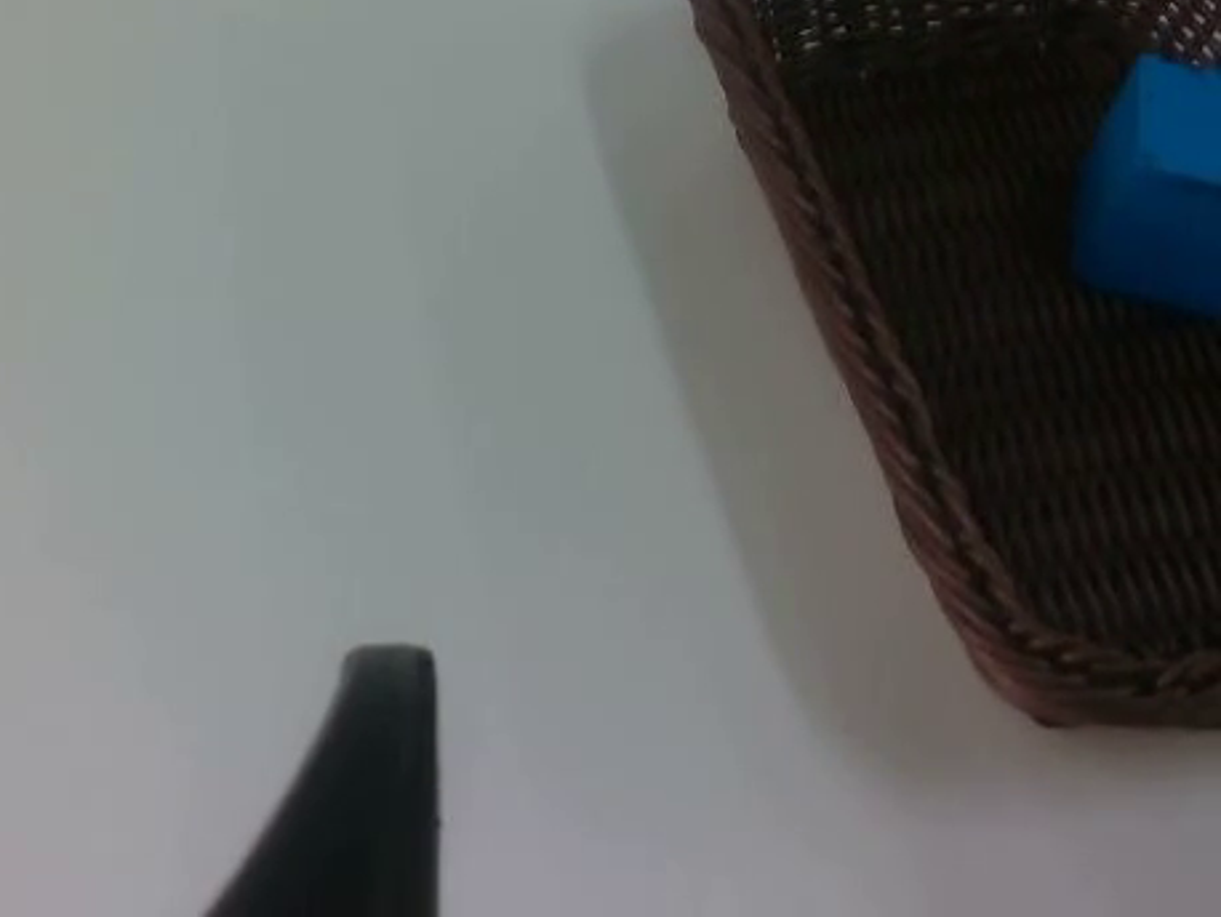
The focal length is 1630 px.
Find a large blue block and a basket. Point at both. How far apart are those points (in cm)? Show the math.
Large blue block: at (1155, 185), depth ≈ 45.7 cm
Basket: at (849, 307), depth ≈ 42.3 cm
Difference in the image plane ≈ 10.0 cm
Depth difference = 45.7 − 42.3 = 3.4 cm
Distance = √(difference in the image plane² + depth difference²) = √(10.0² + 3.4²) = 10.6 cm
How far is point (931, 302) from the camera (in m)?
0.500
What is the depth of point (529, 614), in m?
0.443
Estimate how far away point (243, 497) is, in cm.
47.1
